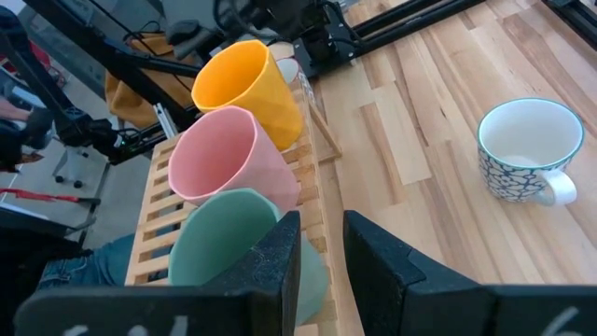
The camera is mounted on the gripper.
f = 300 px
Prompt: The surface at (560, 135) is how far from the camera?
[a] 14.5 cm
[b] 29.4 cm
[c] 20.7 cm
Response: [b] 29.4 cm

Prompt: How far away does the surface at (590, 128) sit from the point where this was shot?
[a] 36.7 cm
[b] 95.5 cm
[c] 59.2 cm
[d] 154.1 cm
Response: [a] 36.7 cm

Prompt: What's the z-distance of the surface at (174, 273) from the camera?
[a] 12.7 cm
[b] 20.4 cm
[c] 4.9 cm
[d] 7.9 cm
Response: [b] 20.4 cm

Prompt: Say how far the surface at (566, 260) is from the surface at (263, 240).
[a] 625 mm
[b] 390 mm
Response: [b] 390 mm

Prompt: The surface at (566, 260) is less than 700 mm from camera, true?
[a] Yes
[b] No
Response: [a] Yes

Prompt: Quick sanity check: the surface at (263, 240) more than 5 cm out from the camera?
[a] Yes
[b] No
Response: [a] Yes

